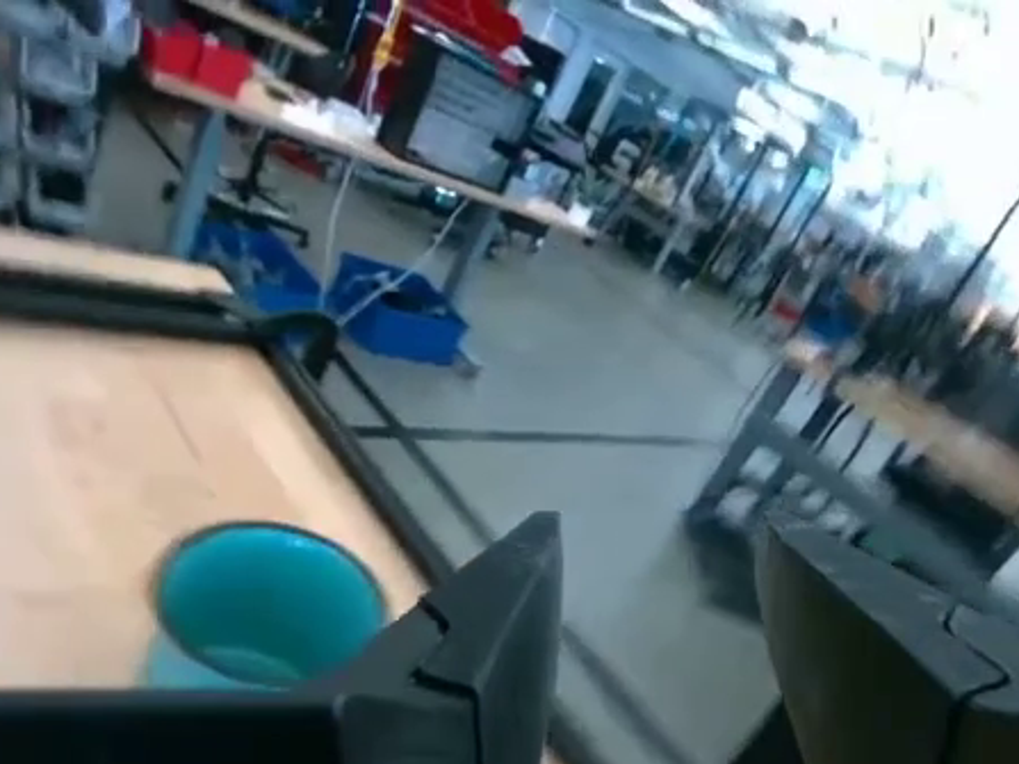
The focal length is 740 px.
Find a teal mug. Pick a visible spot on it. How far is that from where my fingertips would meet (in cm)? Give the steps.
Where the fingertips would meet: at (655, 541), depth ≈ 10.9 cm
Teal mug: at (265, 596), depth ≈ 40.5 cm
Ahead = object depth − fingertip depth = 40.5 − 10.9 = 29.6 cm
Right of the fingertips ≈ -18.7 cm
Down from the fingertips ≈ 8.1 cm
Straight-line distance = √(ahead² + right² + down²) = √(29.6² + (-18.7)² + 8.1²) = 35.9 cm
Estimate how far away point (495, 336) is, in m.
3.735
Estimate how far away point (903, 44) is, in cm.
463.2
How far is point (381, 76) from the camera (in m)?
2.375
